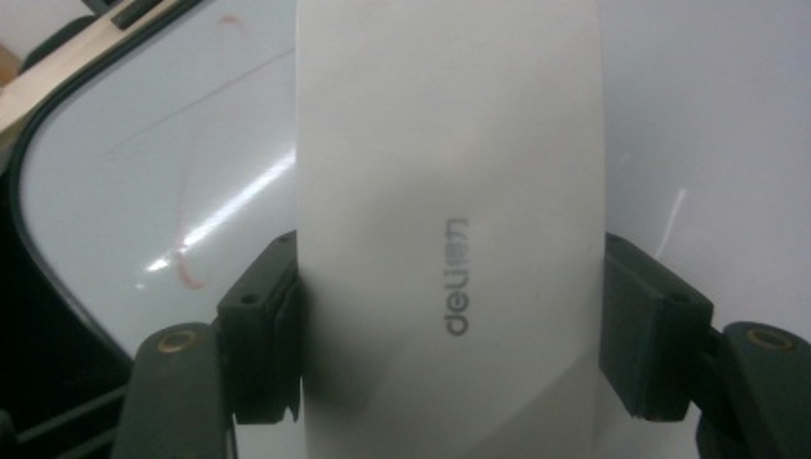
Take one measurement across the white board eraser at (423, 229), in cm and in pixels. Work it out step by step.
True span ≈ 6.2 cm
Edge pixels: (299, 229), (603, 229)
Span in the image = 603 - 299 = 304 px
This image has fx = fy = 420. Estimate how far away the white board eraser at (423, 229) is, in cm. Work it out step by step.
Depth = focal length * true span / span in the image = 420 * 6.2 / 304 = 8.6 cm
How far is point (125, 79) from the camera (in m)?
0.100
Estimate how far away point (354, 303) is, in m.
0.084
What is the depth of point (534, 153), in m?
0.084
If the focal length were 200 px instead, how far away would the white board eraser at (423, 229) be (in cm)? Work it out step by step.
Depth = focal length * true span / span in the image = 200 * 6.2 / 304 = 4.1 cm
